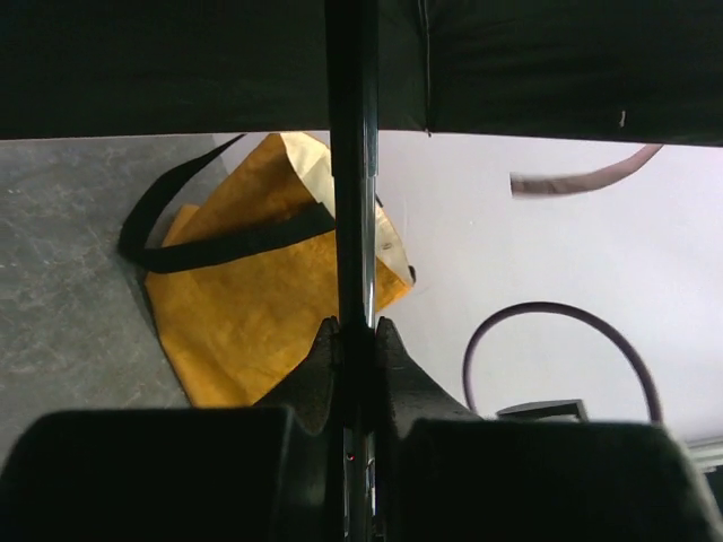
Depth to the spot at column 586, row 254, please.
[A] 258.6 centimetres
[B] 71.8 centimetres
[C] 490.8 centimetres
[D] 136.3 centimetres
[B] 71.8 centimetres
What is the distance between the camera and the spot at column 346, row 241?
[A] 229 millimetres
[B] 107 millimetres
[B] 107 millimetres
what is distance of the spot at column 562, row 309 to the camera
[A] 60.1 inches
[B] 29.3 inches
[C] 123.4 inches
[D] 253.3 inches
[B] 29.3 inches
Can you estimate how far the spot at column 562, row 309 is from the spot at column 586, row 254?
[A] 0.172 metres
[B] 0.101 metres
[B] 0.101 metres
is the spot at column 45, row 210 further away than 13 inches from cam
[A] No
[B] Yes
[B] Yes
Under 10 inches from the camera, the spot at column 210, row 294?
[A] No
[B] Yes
[A] No
